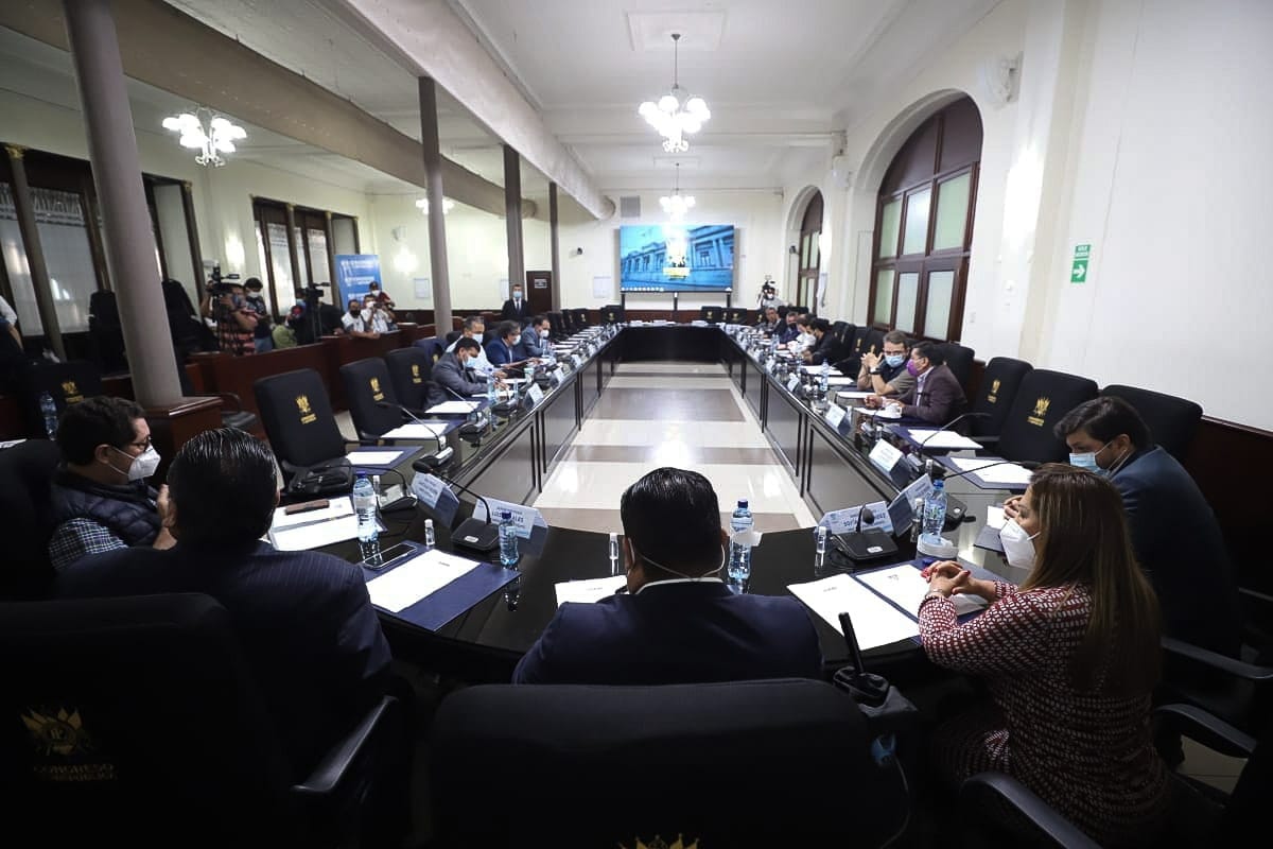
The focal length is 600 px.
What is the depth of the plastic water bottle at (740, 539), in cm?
155.8
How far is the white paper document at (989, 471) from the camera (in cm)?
231.3
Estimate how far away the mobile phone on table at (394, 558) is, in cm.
162.0
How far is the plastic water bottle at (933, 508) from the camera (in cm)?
172.0
